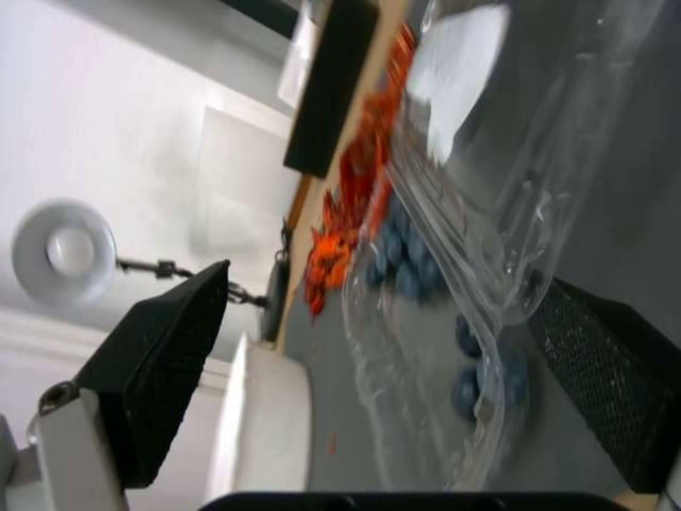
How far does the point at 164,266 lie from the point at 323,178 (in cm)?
45.6

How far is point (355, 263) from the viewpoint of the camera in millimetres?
377

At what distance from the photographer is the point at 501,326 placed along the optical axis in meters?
0.178

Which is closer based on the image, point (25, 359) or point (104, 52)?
point (104, 52)

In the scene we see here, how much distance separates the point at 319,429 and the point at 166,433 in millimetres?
328

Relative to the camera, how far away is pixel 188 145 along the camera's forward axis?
786 millimetres

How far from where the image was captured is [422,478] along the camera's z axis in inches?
8.29

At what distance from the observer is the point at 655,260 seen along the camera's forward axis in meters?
0.119

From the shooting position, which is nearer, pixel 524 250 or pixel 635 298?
pixel 635 298

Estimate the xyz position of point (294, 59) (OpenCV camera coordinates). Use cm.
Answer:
(-7.8, -25.3, 57.9)

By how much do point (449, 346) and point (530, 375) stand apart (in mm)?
58

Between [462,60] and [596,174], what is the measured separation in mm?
142

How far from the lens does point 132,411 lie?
0.229 feet

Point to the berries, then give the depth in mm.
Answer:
[408, 259], 276 mm

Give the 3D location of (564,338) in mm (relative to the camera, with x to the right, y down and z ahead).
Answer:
(62, 17, 95)

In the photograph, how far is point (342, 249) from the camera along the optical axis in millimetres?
406

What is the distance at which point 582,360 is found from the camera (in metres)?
0.088

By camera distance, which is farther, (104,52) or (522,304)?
(104,52)
